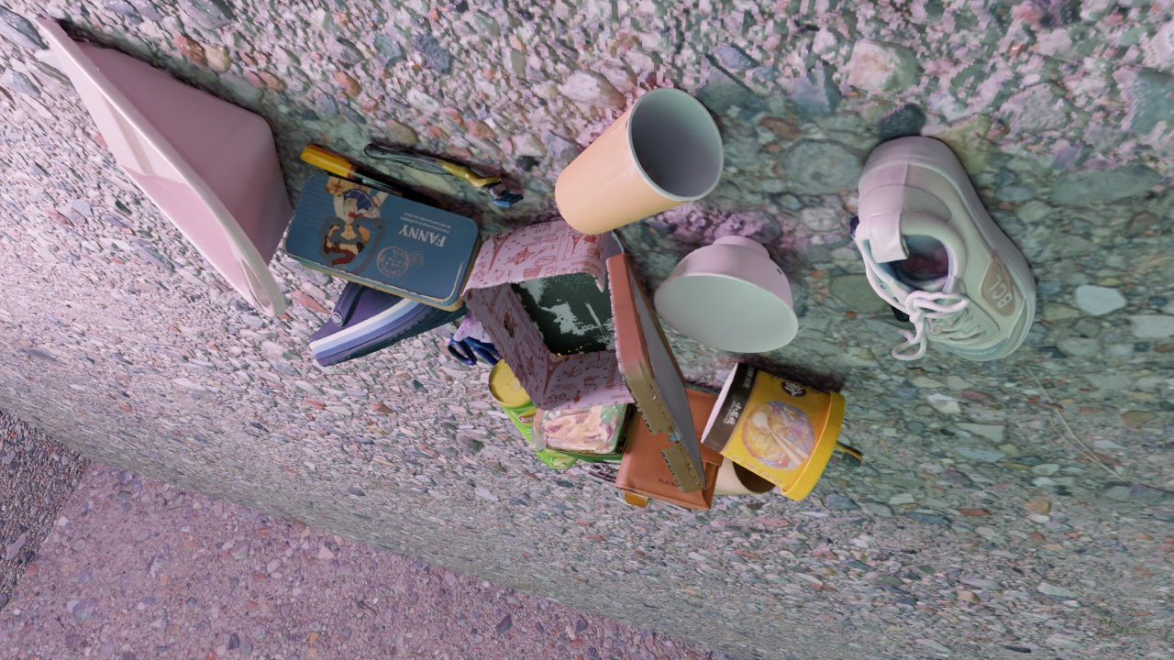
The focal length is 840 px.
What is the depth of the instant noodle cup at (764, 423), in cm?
86.8
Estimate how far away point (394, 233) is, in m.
0.753
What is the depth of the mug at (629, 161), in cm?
60.6
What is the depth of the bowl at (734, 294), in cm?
69.6
